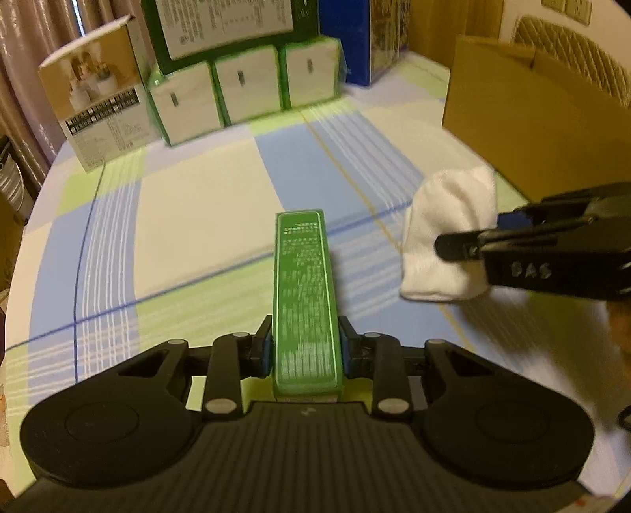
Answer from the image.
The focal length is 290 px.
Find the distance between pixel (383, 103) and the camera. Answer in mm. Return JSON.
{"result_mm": 374}
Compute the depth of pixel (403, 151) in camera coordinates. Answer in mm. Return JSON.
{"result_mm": 304}
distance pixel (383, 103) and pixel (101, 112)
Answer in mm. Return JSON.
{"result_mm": 388}
